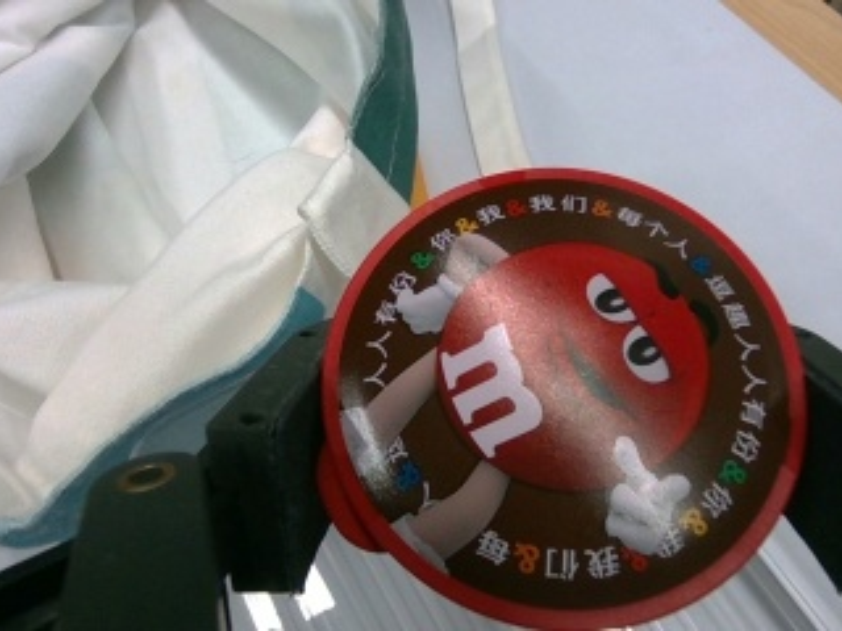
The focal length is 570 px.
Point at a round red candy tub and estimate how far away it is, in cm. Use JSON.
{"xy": [561, 395], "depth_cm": 7.9}
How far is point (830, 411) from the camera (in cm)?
7.6
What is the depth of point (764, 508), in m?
0.074
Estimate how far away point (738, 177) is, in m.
0.288
